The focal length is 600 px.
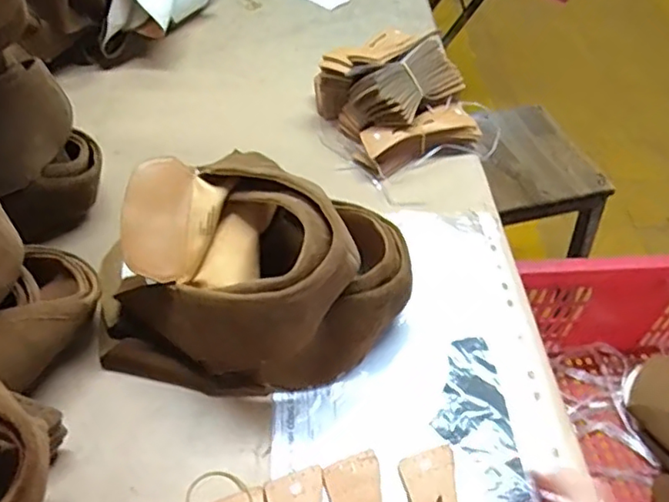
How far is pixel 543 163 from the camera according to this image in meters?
1.033

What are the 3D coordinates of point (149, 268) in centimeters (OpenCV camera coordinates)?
(-14.2, 1.3, 46.0)

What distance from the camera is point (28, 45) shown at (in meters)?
0.678

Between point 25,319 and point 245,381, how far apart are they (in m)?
0.171

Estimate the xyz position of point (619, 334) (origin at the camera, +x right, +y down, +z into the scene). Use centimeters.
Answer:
(37.4, 11.0, 78.2)

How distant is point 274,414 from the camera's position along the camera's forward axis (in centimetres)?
47.9

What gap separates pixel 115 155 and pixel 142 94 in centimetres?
11.6

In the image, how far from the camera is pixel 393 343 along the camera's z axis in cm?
52.3

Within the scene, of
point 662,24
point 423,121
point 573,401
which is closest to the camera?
point 423,121

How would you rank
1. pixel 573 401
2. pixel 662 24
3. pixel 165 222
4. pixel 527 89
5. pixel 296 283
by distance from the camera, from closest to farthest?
pixel 296 283 < pixel 165 222 < pixel 573 401 < pixel 662 24 < pixel 527 89

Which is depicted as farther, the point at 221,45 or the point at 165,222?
the point at 221,45

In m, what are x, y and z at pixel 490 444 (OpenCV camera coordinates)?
(0.120, 0.149, 0.460)

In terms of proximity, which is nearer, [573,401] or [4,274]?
[4,274]

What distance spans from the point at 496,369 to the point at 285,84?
17.78 inches

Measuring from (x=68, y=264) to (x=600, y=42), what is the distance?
2.303 m

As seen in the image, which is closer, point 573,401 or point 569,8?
point 573,401

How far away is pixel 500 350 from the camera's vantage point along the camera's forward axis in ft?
1.702

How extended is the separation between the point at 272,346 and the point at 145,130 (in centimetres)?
35.2

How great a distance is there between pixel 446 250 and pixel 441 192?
82 mm

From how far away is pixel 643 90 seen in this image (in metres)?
2.230

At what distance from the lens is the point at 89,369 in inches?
19.67

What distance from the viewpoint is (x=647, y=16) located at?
215.8 centimetres

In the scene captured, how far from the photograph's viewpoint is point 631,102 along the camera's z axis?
2274 millimetres
